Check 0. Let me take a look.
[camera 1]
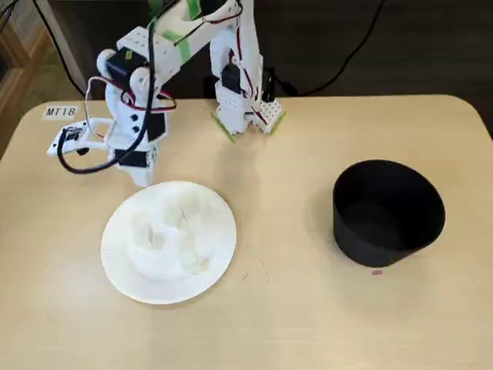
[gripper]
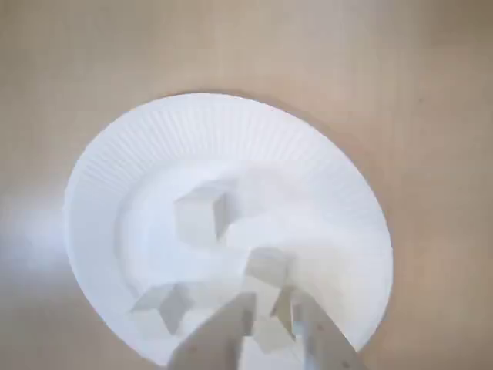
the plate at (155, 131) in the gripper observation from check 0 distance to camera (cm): 14.4
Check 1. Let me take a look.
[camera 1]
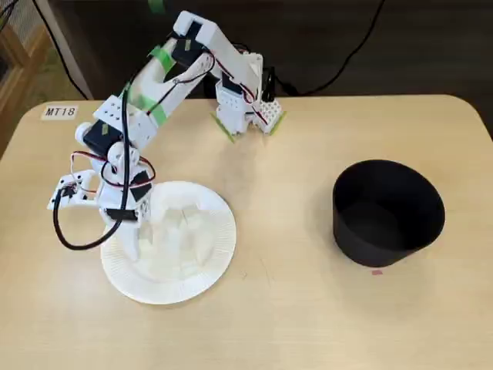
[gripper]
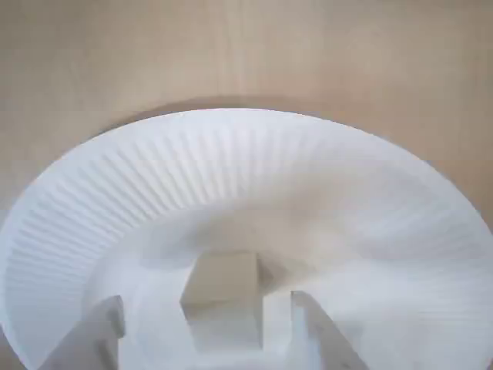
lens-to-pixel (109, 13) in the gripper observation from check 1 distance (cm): 8.7
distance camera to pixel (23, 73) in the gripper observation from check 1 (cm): 9.6
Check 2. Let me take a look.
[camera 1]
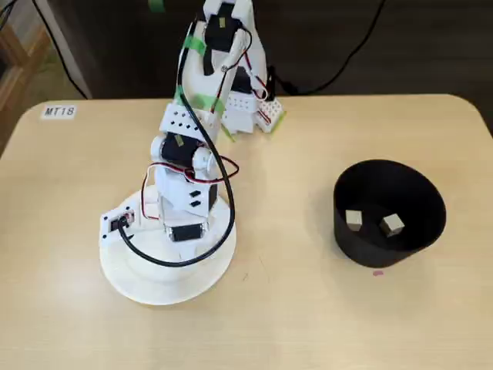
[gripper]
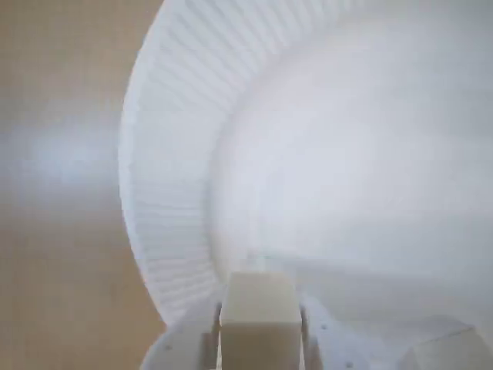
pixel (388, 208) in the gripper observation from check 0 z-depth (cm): 14.3
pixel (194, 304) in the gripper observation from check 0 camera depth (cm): 18.3
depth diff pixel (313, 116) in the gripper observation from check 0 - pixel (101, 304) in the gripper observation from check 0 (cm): -5.3
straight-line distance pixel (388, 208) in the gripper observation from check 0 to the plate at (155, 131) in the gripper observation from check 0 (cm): 13.2
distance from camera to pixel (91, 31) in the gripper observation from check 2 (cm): 13.2
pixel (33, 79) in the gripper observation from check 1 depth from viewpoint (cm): 9.7
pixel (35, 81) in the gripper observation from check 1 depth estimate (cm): 9.7
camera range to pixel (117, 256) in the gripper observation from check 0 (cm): 18.1
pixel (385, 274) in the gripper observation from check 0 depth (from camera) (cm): 14.0
